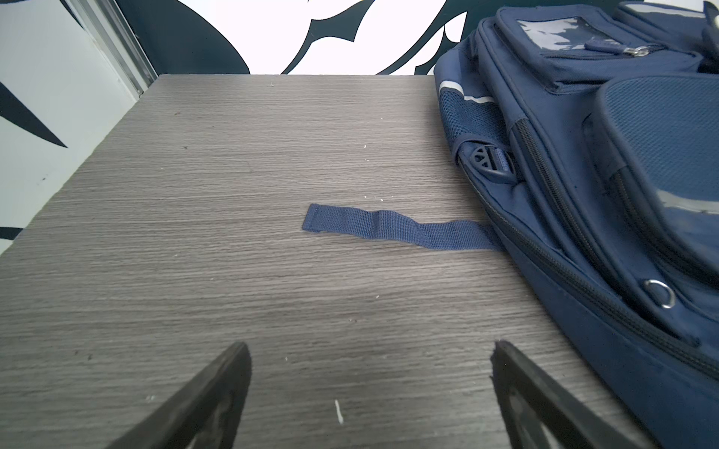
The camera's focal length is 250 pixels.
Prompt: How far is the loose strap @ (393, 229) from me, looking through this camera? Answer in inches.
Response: About 7.8 inches

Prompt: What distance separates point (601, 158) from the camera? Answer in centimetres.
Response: About 16.5 centimetres

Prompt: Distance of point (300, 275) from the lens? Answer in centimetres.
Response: About 17.7 centimetres

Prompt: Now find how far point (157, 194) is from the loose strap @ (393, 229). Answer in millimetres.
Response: About 210 millimetres

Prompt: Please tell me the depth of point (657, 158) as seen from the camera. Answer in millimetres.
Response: About 147 millimetres

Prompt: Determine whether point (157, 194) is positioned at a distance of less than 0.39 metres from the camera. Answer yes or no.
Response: Yes

